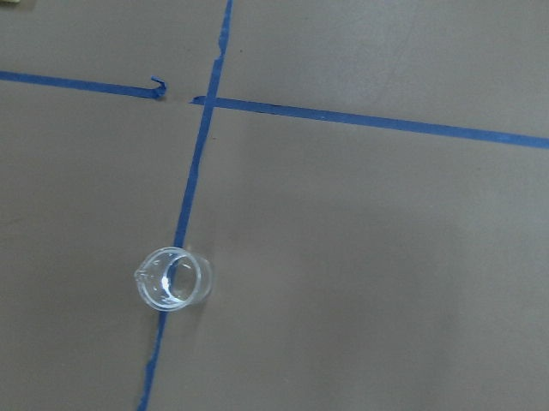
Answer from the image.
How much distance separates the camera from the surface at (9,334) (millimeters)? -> 373 mm
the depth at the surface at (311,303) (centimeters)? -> 35.6 cm
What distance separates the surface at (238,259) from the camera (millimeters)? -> 368 mm
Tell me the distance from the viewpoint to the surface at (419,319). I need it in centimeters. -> 34.6 cm
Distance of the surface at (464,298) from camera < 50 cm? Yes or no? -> Yes
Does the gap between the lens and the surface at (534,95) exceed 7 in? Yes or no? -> Yes
